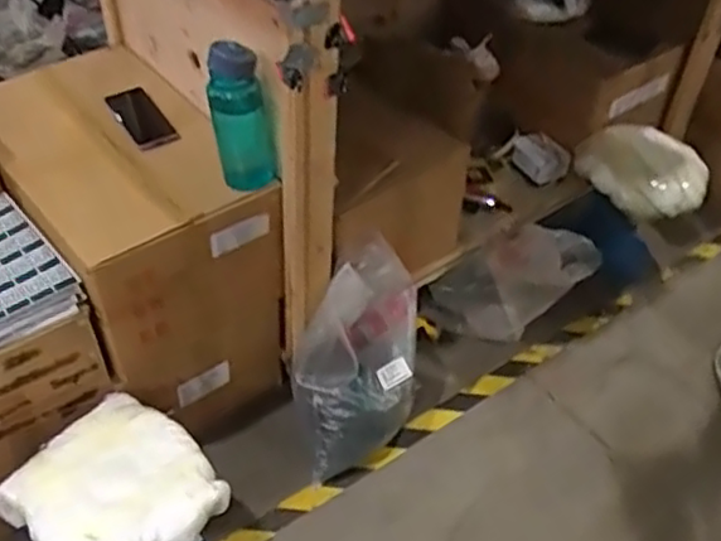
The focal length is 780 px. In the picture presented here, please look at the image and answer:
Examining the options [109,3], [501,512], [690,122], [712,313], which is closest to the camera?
[501,512]

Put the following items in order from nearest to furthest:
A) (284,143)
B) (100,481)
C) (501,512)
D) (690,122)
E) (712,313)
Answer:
1. (100,481)
2. (284,143)
3. (501,512)
4. (712,313)
5. (690,122)

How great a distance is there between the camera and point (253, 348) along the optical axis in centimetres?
151.7

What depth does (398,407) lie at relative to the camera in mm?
1499

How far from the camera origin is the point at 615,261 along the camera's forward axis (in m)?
2.057

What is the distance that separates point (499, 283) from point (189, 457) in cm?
85.0

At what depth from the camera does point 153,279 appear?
4.052 feet

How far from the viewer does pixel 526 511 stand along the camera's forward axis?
57.16 inches

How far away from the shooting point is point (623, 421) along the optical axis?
5.398 feet

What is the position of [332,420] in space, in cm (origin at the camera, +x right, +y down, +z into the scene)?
(-5.5, 28.7, 146.2)

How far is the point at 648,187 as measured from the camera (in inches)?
69.14

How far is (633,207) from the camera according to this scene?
1834mm

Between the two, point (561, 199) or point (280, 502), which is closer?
point (280, 502)

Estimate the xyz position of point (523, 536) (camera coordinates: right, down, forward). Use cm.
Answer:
(30.5, 49.6, 140.5)

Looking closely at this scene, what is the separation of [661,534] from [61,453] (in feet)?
3.601

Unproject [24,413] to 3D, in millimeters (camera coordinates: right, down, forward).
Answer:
(-543, 230, 1234)

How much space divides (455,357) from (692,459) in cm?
55.2

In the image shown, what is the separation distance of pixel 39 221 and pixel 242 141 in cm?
36.2

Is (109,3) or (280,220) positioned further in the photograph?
(109,3)

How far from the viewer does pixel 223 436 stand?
157.0cm

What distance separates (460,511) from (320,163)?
700mm

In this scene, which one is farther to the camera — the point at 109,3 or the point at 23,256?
the point at 109,3

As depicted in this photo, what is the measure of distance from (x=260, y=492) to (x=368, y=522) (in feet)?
0.711
